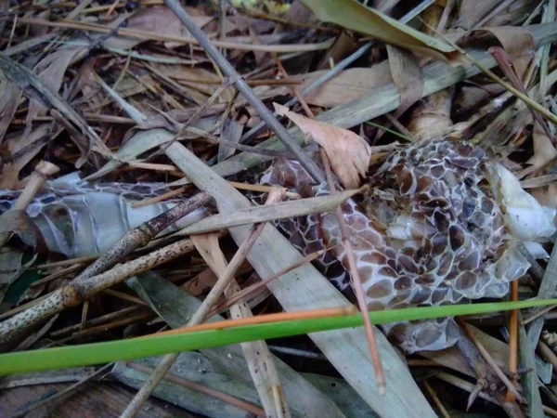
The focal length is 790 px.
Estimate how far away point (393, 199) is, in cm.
29.5
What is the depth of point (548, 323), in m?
0.294
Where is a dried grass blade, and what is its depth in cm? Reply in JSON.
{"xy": [269, 213], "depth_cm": 27.4}
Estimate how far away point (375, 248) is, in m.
0.282
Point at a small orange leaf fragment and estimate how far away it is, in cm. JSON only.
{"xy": [335, 147], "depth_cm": 29.9}
